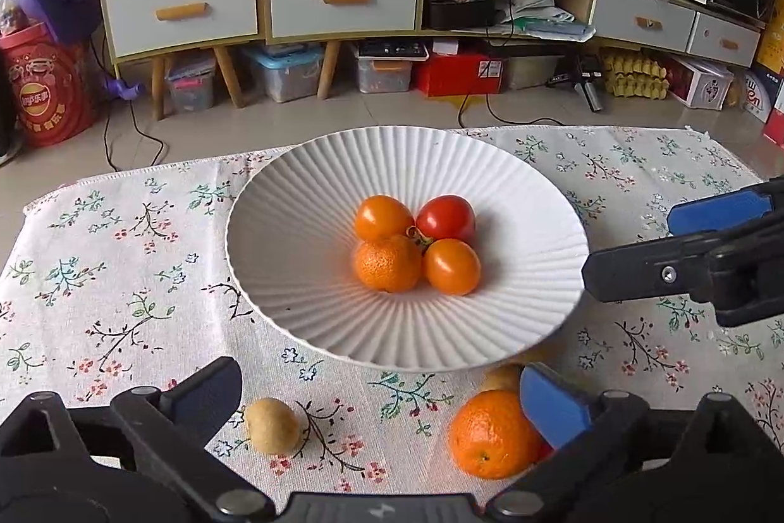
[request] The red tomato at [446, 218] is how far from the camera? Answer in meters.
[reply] Somewhere near 0.277m.
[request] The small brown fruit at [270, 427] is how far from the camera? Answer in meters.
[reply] Somewhere near 0.196m.
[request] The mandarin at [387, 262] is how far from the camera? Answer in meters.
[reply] Somewhere near 0.252m.
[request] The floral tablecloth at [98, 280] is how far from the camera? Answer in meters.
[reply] Somewhere near 0.277m.
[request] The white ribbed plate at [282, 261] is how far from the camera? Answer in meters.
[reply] Somewhere near 0.261m.
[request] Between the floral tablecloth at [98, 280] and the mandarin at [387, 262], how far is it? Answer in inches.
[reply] My estimate is 7.7in.
